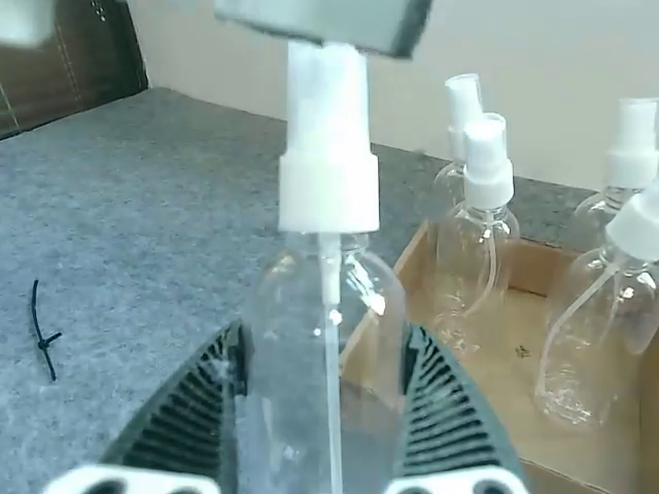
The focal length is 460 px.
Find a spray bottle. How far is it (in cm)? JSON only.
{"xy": [479, 231], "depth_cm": 23.1}
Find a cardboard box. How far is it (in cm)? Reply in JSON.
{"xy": [608, 460], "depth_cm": 22.5}
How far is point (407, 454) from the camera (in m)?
0.086
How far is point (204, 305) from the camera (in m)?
0.324
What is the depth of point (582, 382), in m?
0.255
